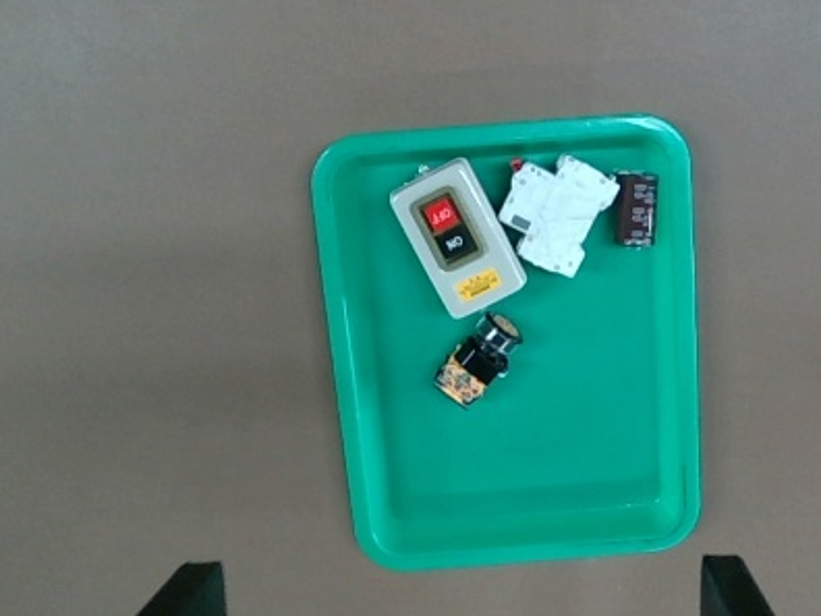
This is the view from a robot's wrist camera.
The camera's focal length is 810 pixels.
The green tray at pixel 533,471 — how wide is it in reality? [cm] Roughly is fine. I'd put it at 27 cm.
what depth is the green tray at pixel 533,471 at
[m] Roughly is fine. The depth is 0.63 m.
